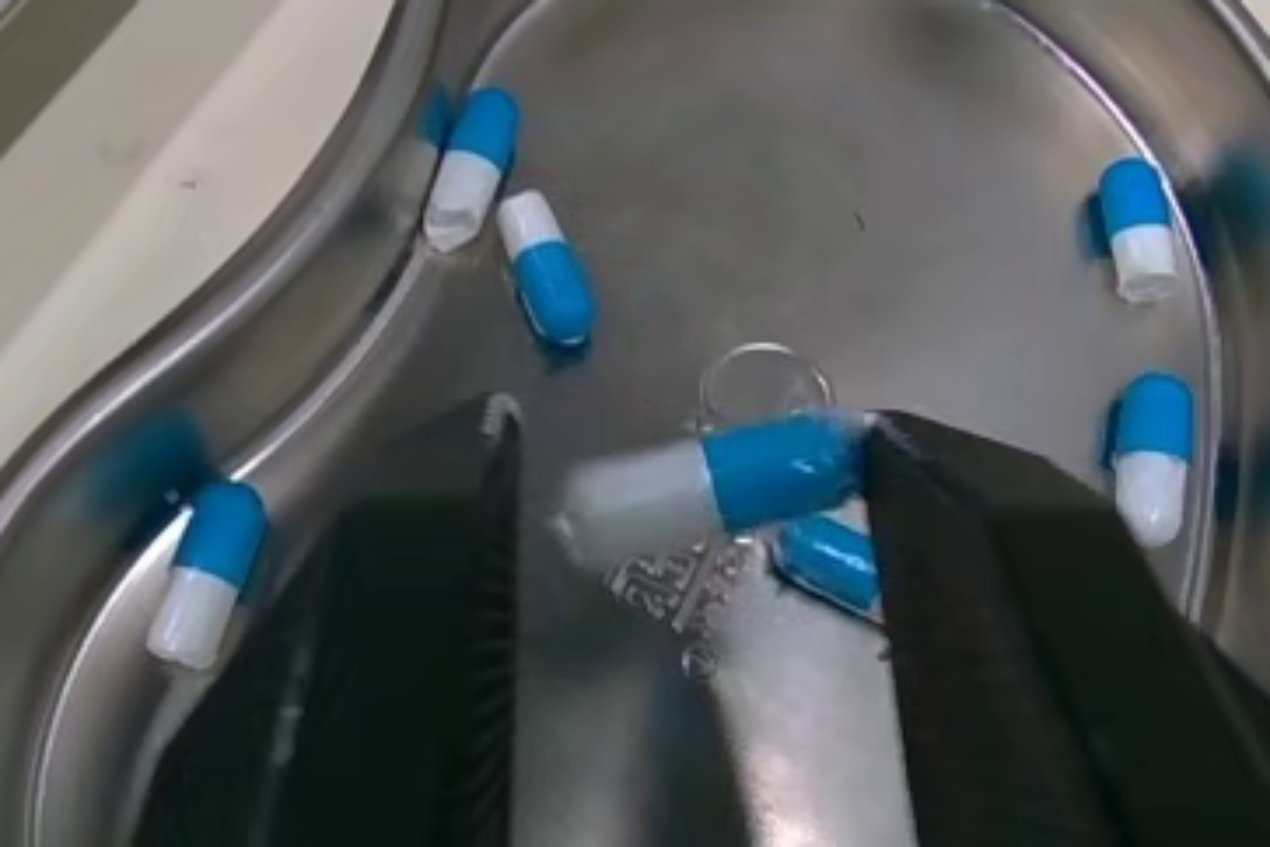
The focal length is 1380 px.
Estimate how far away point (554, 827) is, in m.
0.136
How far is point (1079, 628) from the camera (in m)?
0.069
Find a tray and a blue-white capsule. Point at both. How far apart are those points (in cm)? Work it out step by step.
Tray: at (830, 43), depth ≈ 18.3 cm
Blue-white capsule: at (551, 271), depth ≈ 15.6 cm
Offset in the image plane ≈ 4.9 cm
Depth offset = 18.3 - 15.6 = 2.7 cm
Distance = √(offset in the image plane² + depth offset²) = √(4.9² + 2.7²) = 5.6 cm
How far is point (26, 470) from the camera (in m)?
0.124
